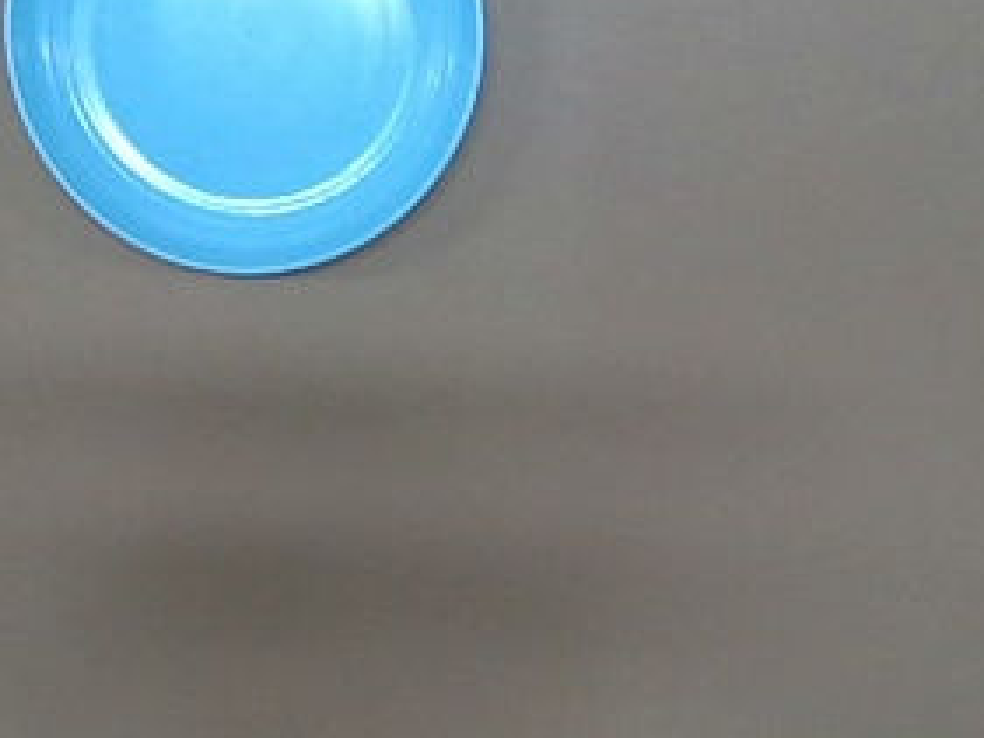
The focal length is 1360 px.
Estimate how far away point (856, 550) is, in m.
0.62
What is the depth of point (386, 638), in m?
0.63
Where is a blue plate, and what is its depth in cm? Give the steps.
Pixel: (239, 12)
Edges: (8, 33), (481, 33)
Apparent span = 481 - 8 = 473 px
Physical span ≈ 19.4 cm
Distance = focal length · physical span / apparent span = 1360 · 19.4 / 473 = 55.8 cm
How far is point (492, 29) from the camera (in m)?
0.58
